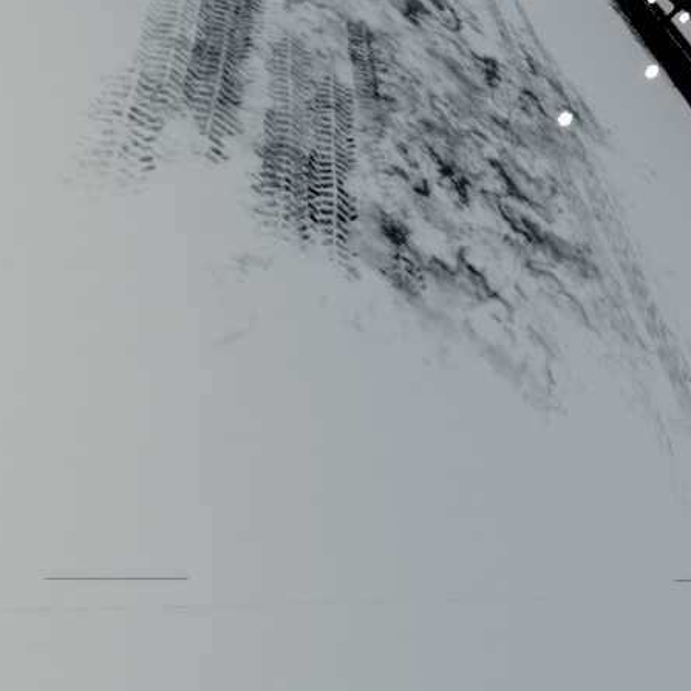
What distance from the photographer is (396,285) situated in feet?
8.62

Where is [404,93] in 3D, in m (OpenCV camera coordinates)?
(0.46, -1.95, 3.88)

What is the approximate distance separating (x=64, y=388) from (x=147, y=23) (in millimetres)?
2232

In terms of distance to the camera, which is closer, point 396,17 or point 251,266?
point 251,266

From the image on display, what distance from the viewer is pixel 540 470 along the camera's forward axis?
95.1 inches

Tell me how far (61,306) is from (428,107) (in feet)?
10.8

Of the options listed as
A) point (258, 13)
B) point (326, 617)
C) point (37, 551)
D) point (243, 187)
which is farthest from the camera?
point (258, 13)

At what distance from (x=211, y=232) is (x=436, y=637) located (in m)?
1.84

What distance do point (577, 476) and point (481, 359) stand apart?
30.7 inches

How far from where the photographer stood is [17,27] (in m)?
2.29

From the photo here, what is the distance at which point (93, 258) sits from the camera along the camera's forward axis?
1.87m

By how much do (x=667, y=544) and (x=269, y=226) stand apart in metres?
2.67

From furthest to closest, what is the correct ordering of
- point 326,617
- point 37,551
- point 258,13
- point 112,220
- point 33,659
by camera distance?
point 258,13, point 112,220, point 326,617, point 37,551, point 33,659

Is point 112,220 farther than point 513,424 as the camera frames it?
No

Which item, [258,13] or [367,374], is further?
[258,13]

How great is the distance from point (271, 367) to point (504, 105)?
4.18 m

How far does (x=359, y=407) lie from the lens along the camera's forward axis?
82.3 inches

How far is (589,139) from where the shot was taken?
563 cm

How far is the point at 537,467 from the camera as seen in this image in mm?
2416

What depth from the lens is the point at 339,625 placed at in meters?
1.59

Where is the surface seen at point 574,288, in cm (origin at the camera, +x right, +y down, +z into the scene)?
(168, -42, 358)

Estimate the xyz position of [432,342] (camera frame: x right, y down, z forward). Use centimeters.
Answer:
(45, -1, 252)

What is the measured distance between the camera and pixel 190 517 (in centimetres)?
156
